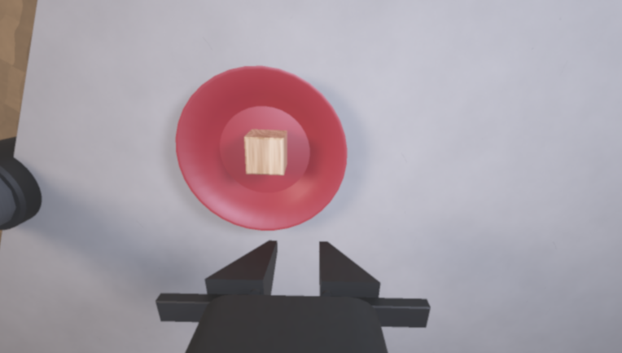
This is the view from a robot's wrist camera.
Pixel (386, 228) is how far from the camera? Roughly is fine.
30 centimeters
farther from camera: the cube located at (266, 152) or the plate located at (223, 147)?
The plate
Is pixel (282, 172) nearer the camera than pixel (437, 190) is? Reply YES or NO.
YES
